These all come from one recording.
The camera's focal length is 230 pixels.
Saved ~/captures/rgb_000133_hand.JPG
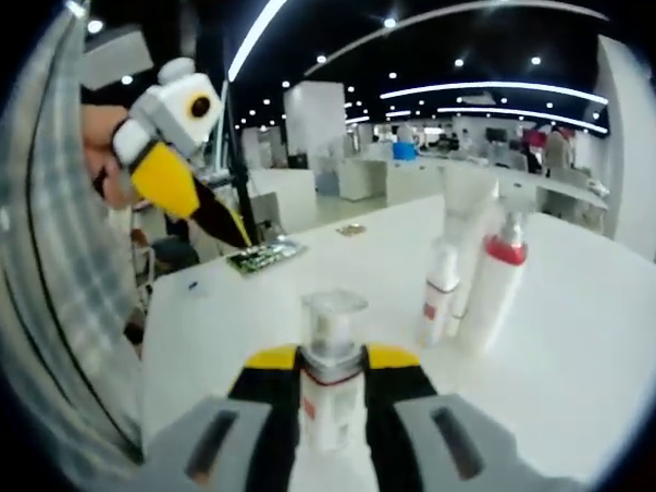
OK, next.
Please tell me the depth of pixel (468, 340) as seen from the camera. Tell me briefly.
Approximately 0.19 m.
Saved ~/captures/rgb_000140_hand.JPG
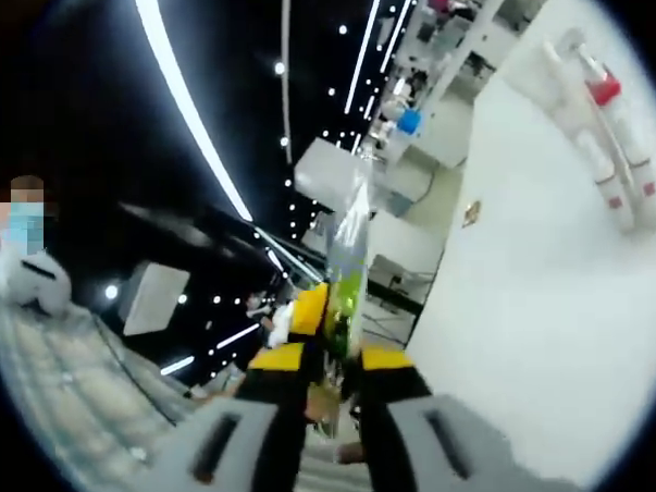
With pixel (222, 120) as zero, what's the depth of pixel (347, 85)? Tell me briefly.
2.01 m.
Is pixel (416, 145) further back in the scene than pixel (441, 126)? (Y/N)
Y
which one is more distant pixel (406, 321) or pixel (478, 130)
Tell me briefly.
That would be pixel (406, 321).
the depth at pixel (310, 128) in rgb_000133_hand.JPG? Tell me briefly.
Pixel (310, 128) in rgb_000133_hand.JPG sits about 4.03 m away.
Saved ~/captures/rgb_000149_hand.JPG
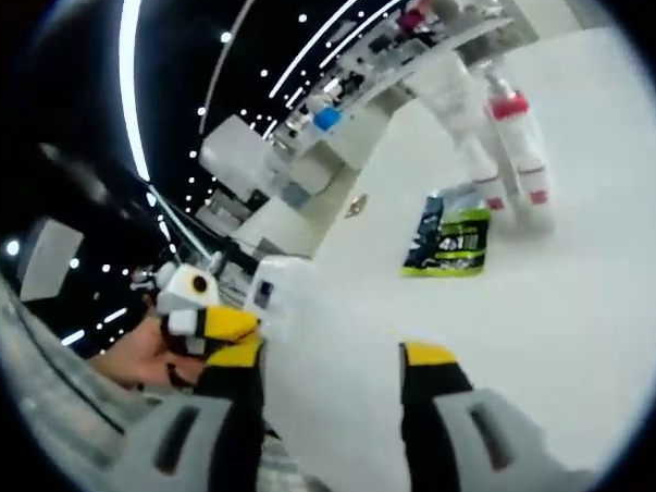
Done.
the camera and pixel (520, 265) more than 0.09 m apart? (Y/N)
Y
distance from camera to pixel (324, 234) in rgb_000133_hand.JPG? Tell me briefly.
I'd estimate 0.55 m.
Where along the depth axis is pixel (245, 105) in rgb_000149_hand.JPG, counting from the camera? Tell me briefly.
4.09 m, roughly.
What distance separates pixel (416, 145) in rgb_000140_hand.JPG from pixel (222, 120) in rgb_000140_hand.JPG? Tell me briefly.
Looks like 2.44 m.
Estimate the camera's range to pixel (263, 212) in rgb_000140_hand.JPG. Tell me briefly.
Roughly 4.71 m from the viewpoint.
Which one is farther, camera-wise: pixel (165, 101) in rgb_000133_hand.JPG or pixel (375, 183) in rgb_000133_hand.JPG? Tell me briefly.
The farther one is pixel (375, 183) in rgb_000133_hand.JPG.
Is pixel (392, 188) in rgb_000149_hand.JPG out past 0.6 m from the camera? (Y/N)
N
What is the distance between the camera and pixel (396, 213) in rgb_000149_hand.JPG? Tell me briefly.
0.39 m or so.
